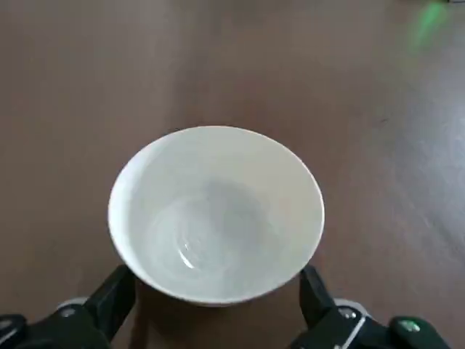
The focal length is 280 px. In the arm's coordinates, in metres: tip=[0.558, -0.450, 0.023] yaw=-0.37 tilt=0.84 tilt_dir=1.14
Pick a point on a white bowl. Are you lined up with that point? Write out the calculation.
White bowl: at (216, 211)
Going straight down, the gripper lands at: (218, 275)
Gap right in the image ≈ -0.002 m
Gap up in the image ≈ 0.039 m
Image right, in the arm's axes = (cos(yaw), sin(yaw)) = (cos(-0.37), sin(-0.37)) = (0.932, -0.362)
Image up, in the arm's axes = (-sin(yaw), cos(yaw)) = (0.362, 0.932)
Move = gap right × image right + gap up × image up = -0.002 × (0.932, -0.362) + 0.039 × (0.362, 0.932) = (0.012, 0.037) m
Goal = tip + move = (0.558, -0.450) + (0.012, 0.037) = (0.570, -0.413) m
Length of the move = √(0.012² + 0.037²) = 0.039 m
Lined up (within 0.02 m)? 0.039 ≥ 0.02, so no
